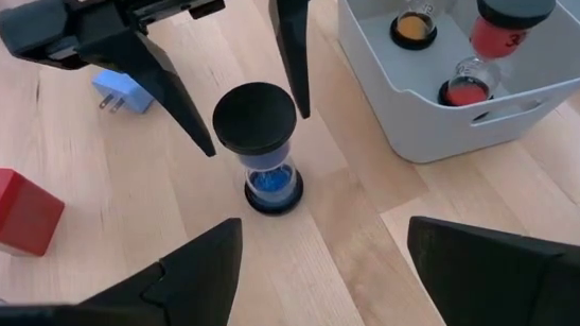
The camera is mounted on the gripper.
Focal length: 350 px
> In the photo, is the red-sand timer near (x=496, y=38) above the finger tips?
Yes.
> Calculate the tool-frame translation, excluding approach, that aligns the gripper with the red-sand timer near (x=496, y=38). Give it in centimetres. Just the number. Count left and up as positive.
-12.7, +6.1
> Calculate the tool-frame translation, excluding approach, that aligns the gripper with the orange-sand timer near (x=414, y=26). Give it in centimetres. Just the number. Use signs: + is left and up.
-10.3, +7.5
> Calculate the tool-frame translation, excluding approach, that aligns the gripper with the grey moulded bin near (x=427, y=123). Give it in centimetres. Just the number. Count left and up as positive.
-7.6, +0.7
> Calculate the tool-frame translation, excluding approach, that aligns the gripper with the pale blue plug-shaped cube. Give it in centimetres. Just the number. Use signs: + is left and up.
+16.7, +1.9
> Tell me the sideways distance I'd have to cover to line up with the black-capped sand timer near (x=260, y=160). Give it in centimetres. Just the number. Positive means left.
+3.2
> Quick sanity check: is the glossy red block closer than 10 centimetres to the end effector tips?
No.
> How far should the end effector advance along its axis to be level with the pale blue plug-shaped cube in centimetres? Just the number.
20.8
